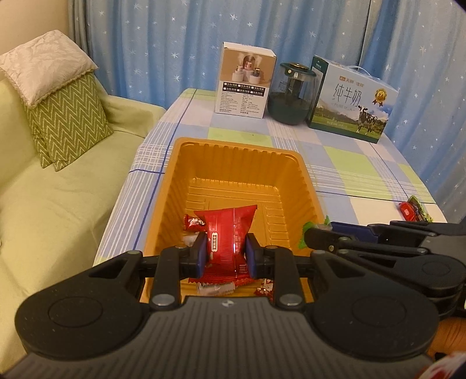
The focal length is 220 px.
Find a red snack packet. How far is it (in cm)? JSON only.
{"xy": [226, 230], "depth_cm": 14.4}
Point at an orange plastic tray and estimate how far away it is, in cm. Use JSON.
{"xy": [294, 175], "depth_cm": 34.6}
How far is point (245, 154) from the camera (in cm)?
35.3
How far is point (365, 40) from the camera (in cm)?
50.9
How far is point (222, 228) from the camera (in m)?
0.146
